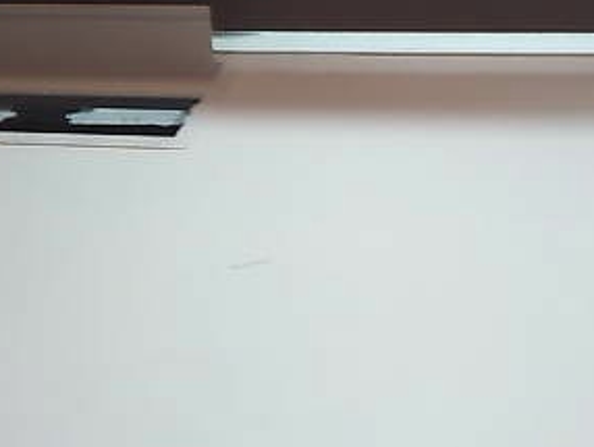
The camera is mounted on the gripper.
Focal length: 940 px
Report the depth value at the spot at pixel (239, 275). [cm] 48.8 cm.
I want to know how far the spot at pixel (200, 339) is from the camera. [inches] 17.6 in.
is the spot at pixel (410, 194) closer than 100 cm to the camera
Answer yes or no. Yes.
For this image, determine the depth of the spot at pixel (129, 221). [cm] 54.2 cm.
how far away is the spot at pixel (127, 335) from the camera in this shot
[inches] 17.9 in.
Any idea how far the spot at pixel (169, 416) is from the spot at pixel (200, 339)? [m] 0.050 m.
